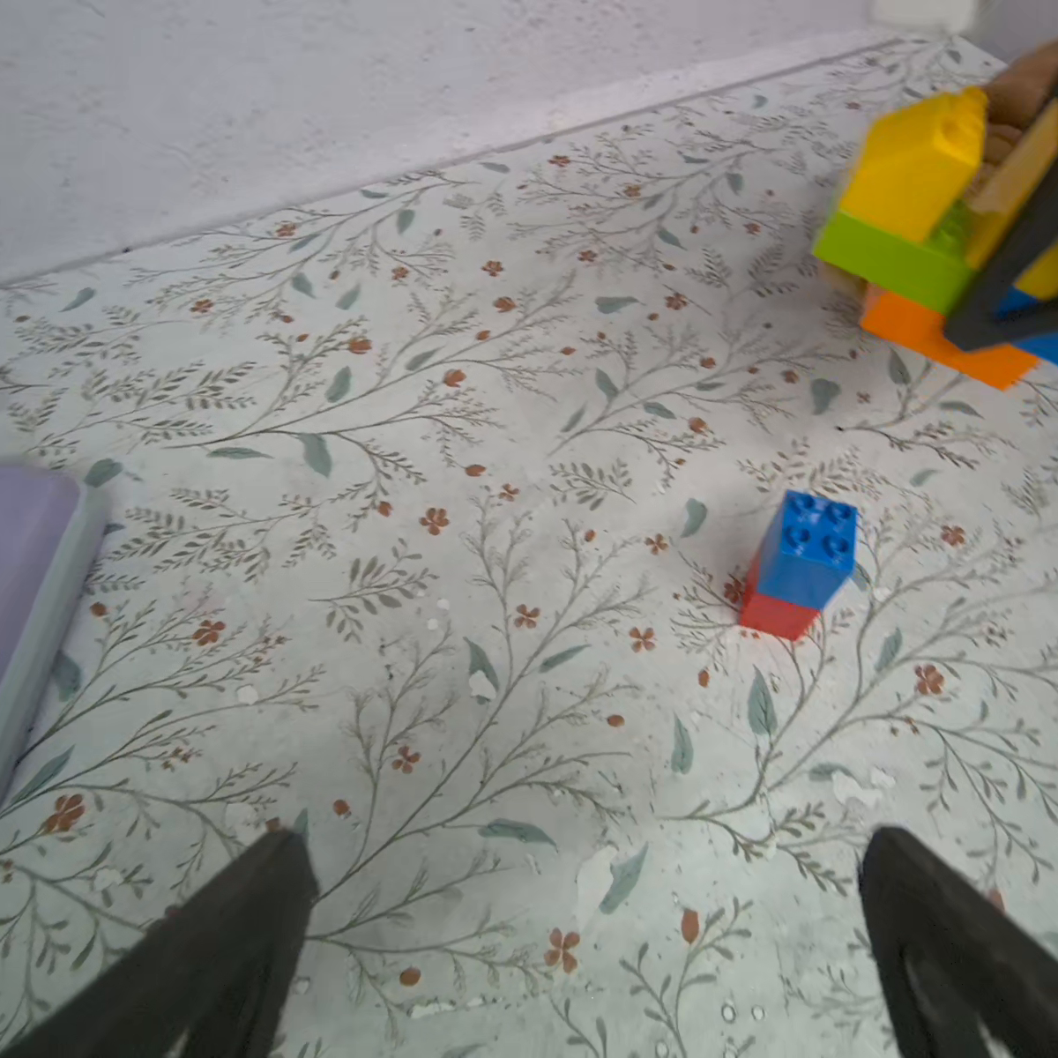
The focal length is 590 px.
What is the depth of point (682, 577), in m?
0.321
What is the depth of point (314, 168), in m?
0.493
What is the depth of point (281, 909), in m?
0.087
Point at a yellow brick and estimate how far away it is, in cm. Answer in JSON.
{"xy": [920, 160], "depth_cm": 18.7}
